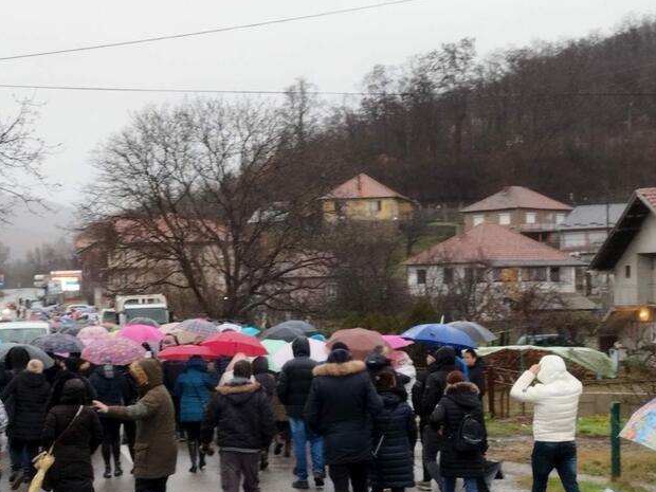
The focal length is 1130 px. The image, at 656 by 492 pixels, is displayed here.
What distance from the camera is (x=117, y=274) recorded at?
50849 millimetres

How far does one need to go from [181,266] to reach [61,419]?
39.7 metres

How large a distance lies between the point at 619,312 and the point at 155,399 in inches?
1644

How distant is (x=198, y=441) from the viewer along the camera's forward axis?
16.1m

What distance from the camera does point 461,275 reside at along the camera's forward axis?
58801 mm

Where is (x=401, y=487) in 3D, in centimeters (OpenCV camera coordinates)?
(70, 229, 1071)

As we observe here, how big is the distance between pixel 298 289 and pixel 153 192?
7831 millimetres

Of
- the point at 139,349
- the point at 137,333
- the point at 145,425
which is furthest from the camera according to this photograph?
the point at 137,333

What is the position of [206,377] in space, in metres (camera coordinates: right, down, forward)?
(-1.73, 1.87, 15.98)

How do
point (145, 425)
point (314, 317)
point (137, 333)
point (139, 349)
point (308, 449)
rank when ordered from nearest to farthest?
point (145, 425), point (139, 349), point (308, 449), point (137, 333), point (314, 317)

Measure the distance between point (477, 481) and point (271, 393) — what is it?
5525mm

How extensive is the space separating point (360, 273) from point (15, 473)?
146ft

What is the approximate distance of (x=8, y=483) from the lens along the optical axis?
14.8 m

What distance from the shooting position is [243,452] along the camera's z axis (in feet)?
34.9

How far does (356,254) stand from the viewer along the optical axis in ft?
196

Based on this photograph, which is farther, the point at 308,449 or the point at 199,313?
the point at 199,313

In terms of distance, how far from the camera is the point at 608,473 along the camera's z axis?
15977 millimetres

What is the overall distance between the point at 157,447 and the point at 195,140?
137ft

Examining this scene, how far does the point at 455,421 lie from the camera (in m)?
11.0

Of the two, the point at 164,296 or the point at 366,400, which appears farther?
the point at 164,296

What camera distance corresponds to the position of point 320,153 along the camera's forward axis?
5308 centimetres

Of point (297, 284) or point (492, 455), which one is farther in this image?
point (297, 284)

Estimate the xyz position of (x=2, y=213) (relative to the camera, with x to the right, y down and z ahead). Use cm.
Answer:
(-788, -80, 2693)
